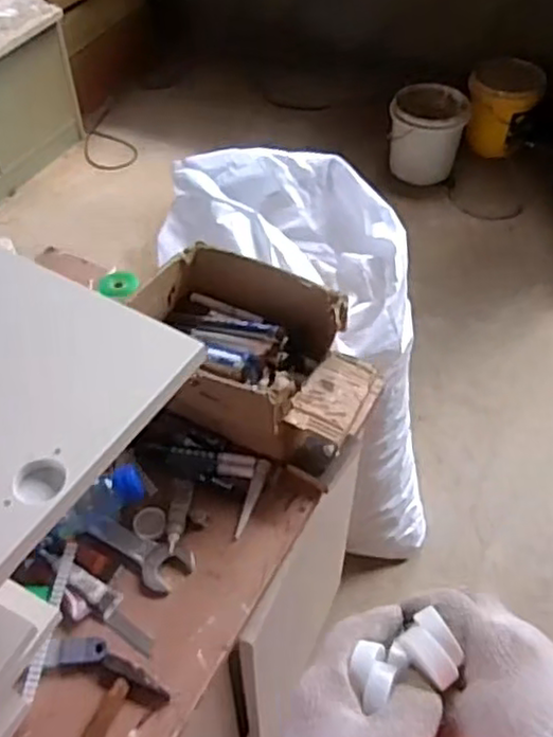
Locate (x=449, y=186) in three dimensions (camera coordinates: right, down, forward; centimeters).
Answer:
(61.9, -65.4, 252.7)

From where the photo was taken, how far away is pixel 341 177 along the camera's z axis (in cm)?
120.9

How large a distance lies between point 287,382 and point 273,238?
1.302 feet

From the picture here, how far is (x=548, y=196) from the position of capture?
2.408 meters

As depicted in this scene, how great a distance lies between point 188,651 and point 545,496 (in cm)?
125.3

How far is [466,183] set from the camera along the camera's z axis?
251.4cm

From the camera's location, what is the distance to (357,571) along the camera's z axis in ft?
4.936

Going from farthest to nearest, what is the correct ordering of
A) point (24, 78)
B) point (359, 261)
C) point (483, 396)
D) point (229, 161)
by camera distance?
point (24, 78) → point (483, 396) → point (229, 161) → point (359, 261)

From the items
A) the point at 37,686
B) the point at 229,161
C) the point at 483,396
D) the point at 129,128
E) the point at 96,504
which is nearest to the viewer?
the point at 37,686

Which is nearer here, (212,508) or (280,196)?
(212,508)

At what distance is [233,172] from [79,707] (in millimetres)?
896

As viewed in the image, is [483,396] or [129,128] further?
[129,128]

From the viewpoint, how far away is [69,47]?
2561 millimetres

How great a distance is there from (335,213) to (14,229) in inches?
55.62

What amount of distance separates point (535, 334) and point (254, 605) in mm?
1508

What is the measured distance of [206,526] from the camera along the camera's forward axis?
2.658 ft

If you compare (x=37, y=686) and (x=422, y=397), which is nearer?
(x=37, y=686)

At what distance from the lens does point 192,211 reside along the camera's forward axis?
1.190 m

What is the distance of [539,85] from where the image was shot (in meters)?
2.526

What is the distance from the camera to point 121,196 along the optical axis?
2.409 metres

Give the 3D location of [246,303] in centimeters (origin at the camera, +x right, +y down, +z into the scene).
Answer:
(-3.9, -8.5, 90.3)

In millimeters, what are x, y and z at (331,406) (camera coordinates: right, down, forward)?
(63, 43, 815)

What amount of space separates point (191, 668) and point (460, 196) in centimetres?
214.8
